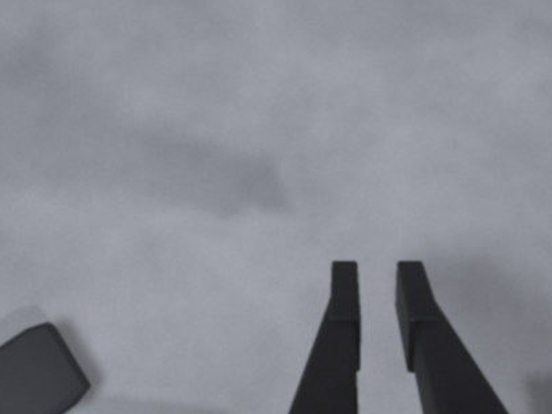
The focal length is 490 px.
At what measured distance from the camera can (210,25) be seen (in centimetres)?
22.0

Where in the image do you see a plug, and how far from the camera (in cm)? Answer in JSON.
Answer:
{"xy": [4, 392], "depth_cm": 16.9}

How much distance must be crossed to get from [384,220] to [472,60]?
8.7 centimetres

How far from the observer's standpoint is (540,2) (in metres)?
0.22

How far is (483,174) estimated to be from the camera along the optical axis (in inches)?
7.74

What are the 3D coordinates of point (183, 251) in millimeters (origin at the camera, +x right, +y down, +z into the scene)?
(-34, 17, 191)

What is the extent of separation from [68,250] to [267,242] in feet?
0.24

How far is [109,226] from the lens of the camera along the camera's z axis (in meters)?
0.19

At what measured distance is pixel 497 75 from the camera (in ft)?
0.69

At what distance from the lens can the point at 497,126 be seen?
203 mm

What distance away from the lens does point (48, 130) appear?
0.21m

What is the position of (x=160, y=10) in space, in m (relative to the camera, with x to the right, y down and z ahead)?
(-0.050, -0.087, 0.223)

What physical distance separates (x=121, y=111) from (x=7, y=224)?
6.0cm

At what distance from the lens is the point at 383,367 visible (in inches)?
6.93
